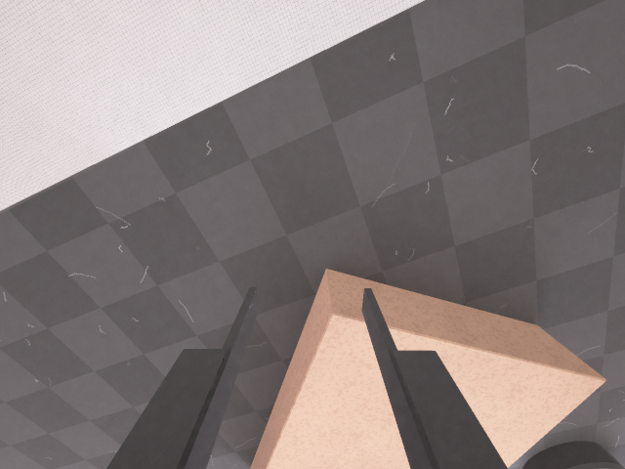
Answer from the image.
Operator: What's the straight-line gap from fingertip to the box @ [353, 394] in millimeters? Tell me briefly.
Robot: Distance from the fingertips to the box @ [353, 394]: 78 mm.
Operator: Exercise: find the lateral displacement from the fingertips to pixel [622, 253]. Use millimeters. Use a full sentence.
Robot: With respect to the gripper tips, the lateral displacement of pixel [622, 253] is 214 mm right.
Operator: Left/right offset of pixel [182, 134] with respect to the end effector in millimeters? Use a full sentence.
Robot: Measured sideways from the fingers, the position of pixel [182, 134] is 71 mm left.
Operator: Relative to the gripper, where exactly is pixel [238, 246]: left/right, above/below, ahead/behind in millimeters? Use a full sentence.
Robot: The end effector reaches pixel [238, 246] with its fingertips after moving 48 mm left, 5 mm up and 48 mm forward.
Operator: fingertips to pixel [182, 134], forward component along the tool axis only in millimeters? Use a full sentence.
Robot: Counting only the direction the gripper points, pixel [182, 134] is ahead of the jaw tips by 47 mm.
